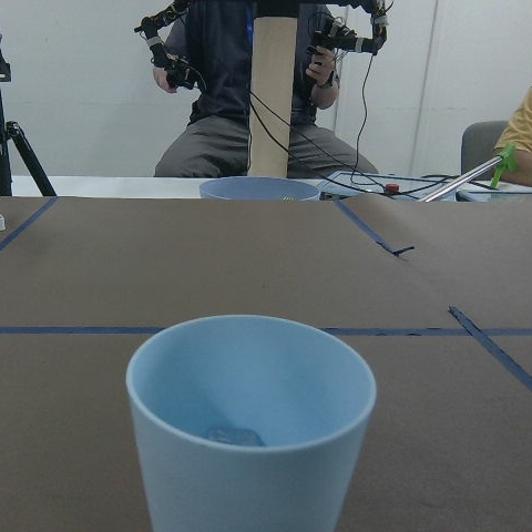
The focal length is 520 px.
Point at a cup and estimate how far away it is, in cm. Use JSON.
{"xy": [254, 405], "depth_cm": 19.8}
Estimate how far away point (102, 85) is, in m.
2.399
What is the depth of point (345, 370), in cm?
17.6
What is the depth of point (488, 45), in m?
2.463
